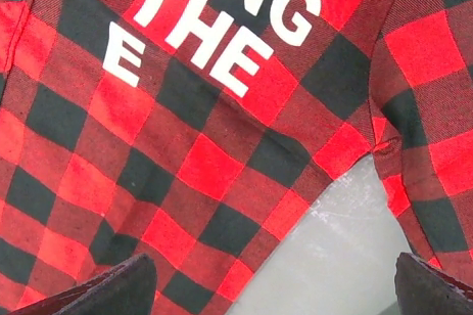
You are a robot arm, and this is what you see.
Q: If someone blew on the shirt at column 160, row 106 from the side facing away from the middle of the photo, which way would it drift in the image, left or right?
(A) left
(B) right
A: B
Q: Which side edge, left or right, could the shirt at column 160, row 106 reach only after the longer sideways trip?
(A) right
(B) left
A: A
